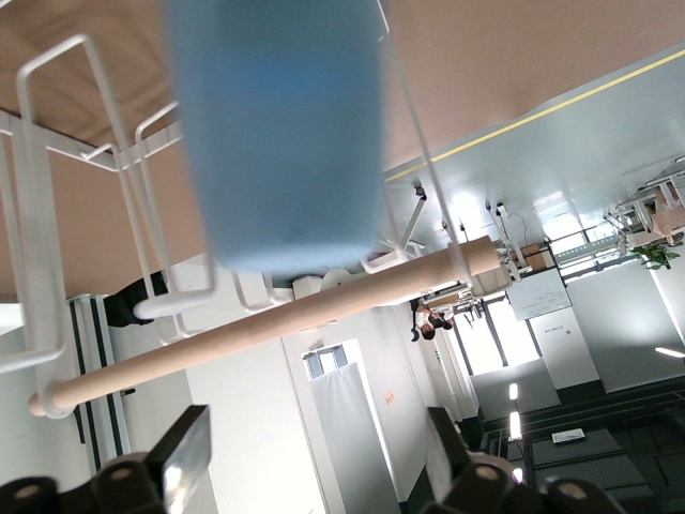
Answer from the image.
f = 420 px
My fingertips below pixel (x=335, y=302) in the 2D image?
Yes.
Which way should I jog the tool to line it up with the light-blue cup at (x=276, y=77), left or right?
Left.
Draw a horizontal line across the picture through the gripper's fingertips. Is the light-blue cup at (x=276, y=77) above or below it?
Above.
